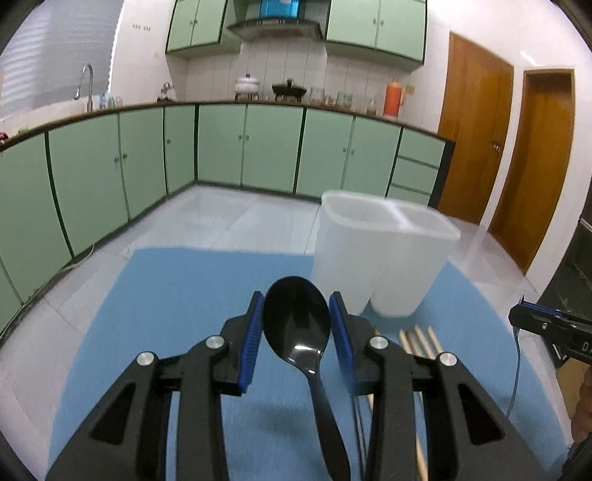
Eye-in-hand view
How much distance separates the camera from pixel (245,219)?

153 cm

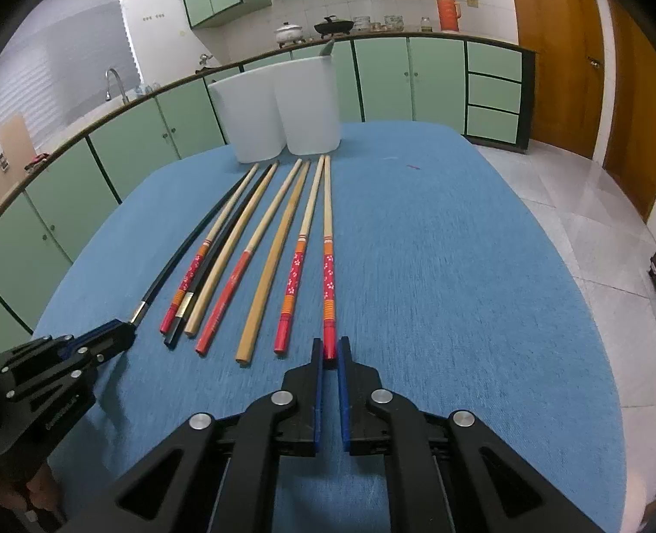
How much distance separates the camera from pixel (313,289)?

15 cm

